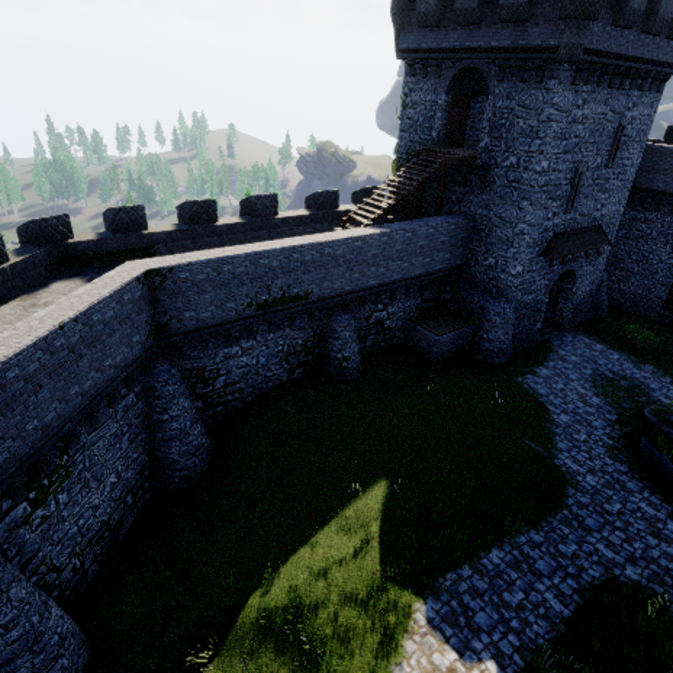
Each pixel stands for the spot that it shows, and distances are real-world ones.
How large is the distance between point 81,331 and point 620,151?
1037 inches

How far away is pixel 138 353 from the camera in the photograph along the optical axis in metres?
15.8

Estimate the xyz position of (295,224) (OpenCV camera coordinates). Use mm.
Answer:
(-1990, -5464, 22962)

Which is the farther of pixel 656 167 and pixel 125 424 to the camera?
pixel 656 167

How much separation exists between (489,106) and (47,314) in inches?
802

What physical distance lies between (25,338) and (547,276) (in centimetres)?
2367

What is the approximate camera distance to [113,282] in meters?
14.6

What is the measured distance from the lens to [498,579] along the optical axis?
13.1 meters

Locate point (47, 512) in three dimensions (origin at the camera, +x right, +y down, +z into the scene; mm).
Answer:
(-8024, 4913, 13092)

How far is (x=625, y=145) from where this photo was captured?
79.5 ft

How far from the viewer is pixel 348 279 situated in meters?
21.1

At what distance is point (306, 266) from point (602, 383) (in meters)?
16.1

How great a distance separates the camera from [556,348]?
2607cm

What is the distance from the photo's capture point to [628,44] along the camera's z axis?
1999 cm

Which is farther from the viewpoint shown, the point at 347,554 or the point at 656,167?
the point at 656,167

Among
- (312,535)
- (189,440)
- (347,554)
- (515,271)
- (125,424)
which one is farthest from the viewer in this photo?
(515,271)

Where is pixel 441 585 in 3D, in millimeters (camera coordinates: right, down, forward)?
(3018, 7130, 12952)

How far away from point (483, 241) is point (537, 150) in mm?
5057

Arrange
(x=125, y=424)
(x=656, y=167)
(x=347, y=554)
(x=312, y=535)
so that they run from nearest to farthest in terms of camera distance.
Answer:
(x=347, y=554) → (x=312, y=535) → (x=125, y=424) → (x=656, y=167)

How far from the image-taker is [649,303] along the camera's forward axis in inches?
1226

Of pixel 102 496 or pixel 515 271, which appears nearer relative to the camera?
pixel 102 496

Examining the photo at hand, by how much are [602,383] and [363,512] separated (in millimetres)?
15068

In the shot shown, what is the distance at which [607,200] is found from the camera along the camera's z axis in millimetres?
25478
